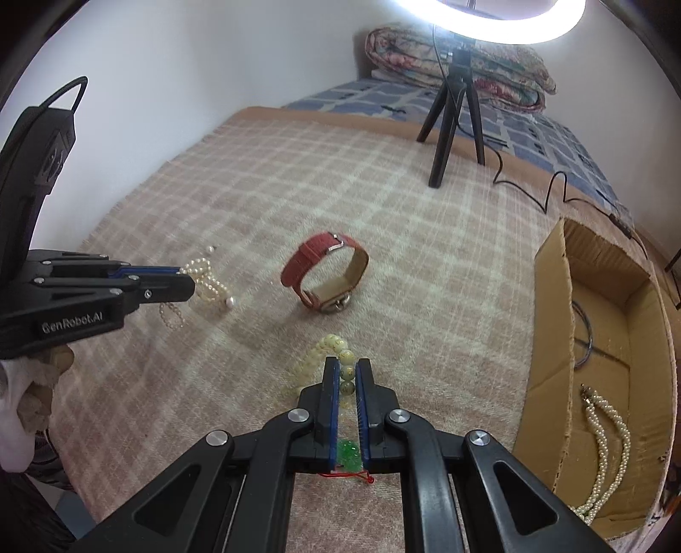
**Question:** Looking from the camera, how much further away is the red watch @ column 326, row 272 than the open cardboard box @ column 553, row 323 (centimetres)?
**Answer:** The depth of the red watch @ column 326, row 272 exceeds that of the open cardboard box @ column 553, row 323 by 8.3 cm.

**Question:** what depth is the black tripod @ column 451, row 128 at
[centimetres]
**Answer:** The depth of the black tripod @ column 451, row 128 is 26.1 cm.

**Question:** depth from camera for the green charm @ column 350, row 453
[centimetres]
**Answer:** Relative to the camera, the green charm @ column 350, row 453 sits at a depth of 14.4 cm.

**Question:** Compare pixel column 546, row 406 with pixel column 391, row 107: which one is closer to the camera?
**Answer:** Depth-wise, of pixel column 546, row 406 and pixel column 391, row 107, the nearer is pixel column 546, row 406.

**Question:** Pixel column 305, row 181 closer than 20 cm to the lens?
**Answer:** no

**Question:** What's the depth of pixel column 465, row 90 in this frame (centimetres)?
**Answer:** Along the camera's viewing axis, pixel column 465, row 90 is 24.0 cm out.

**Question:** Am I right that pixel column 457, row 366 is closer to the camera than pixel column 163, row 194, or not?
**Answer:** yes

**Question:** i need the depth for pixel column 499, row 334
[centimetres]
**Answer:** The image puts pixel column 499, row 334 at a depth of 18.3 cm.

